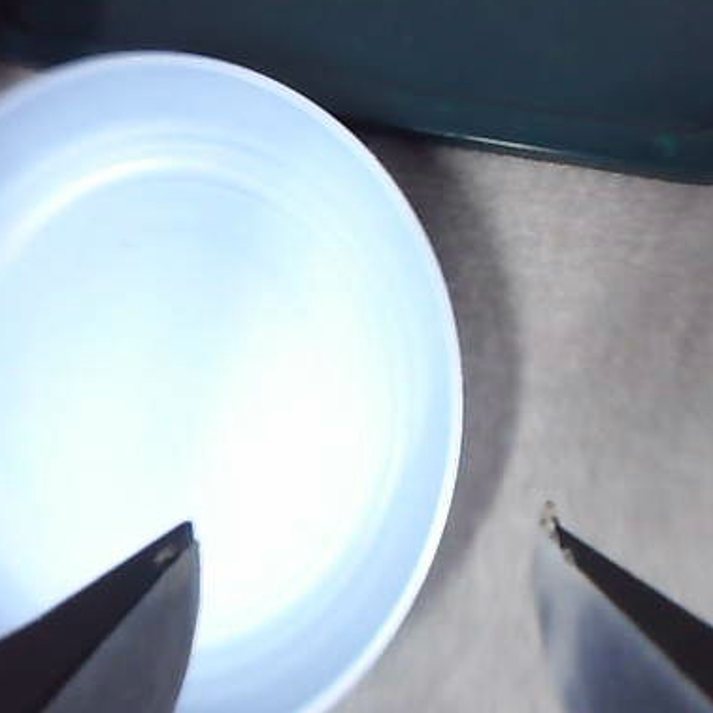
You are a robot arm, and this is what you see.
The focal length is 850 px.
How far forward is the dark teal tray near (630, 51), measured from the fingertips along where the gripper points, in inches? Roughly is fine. 5 in in the pointing direction.
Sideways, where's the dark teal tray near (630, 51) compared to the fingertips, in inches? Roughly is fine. Estimate: 3 in right.
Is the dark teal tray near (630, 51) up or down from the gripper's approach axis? Move the gripper up.
